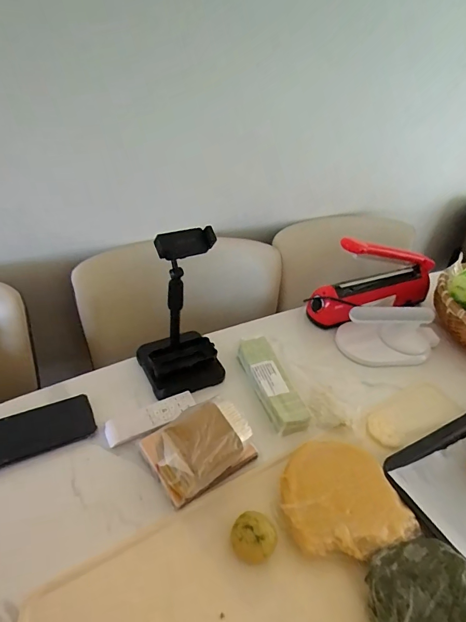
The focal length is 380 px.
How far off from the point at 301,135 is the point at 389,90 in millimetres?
266

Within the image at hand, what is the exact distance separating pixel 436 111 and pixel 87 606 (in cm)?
129.9

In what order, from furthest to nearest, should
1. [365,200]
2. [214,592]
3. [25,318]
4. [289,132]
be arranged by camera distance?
1. [365,200]
2. [289,132]
3. [25,318]
4. [214,592]

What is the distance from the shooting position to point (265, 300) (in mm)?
884

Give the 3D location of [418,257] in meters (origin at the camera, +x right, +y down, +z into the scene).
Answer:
(0.405, -0.117, 0.833)

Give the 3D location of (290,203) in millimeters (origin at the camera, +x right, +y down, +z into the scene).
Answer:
(174, -327, 1158)

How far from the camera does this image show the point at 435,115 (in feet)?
3.508

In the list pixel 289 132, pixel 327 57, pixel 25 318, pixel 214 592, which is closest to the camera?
pixel 214 592

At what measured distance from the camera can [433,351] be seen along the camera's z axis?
78.3cm

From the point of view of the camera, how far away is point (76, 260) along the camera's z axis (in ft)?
2.383

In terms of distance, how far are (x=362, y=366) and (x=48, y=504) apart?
0.556 meters

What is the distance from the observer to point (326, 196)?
45.00 inches

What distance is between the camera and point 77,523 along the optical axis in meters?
0.466

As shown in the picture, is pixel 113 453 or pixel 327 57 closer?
pixel 113 453

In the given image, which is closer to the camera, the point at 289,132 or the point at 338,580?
the point at 338,580

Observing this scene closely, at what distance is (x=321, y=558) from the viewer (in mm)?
445

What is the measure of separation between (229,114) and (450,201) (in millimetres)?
983

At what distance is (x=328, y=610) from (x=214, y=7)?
617 mm

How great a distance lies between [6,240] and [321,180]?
0.803 m

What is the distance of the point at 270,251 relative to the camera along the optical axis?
0.858 metres

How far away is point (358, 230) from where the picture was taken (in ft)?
3.430

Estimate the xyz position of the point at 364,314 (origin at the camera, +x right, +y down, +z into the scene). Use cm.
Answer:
(24.6, 0.7, 71.3)

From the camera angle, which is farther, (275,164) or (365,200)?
(365,200)
